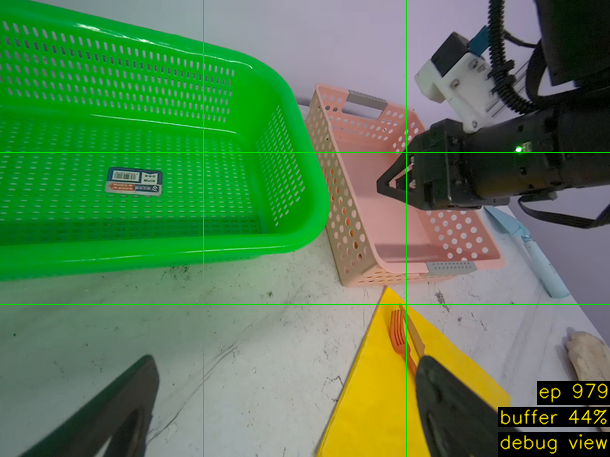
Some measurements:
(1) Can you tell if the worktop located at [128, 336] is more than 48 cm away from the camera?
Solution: Nope
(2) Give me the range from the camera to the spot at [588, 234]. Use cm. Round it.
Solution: 56 cm
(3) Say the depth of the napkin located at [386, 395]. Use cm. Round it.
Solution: 28 cm
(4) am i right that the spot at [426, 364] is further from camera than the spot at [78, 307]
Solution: Nope
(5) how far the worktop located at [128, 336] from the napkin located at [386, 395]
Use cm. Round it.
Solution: 26 cm
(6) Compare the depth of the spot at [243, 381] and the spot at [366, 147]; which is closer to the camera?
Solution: The spot at [243, 381]
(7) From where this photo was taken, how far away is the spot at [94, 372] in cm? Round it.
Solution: 20 cm
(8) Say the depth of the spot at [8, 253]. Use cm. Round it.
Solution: 14 cm
